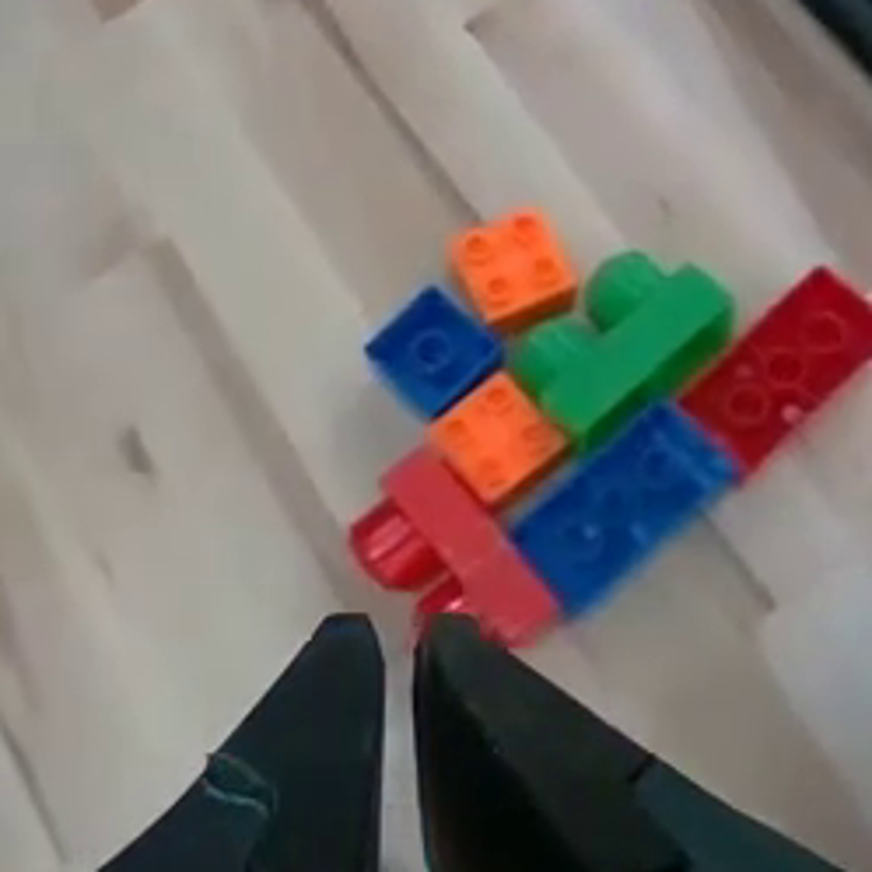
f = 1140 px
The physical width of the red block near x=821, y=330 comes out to 2.9 cm.
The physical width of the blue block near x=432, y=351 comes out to 3.5 cm.
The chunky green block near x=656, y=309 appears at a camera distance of 34.1 cm.
